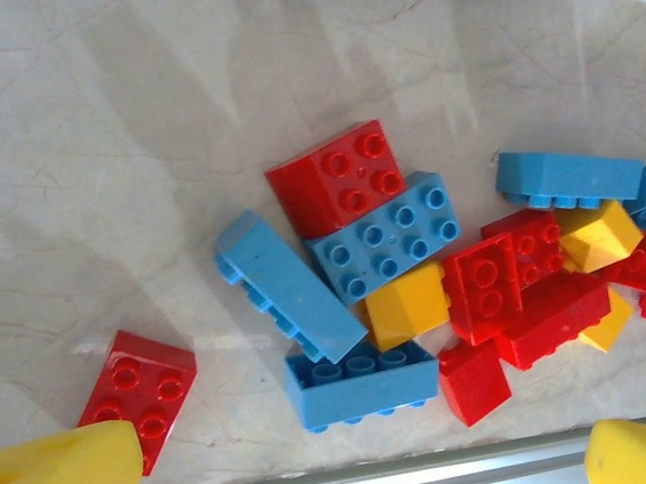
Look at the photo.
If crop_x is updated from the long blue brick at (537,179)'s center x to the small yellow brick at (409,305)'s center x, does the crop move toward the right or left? Left.
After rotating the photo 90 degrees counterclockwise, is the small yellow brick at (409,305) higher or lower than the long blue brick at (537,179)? Lower.
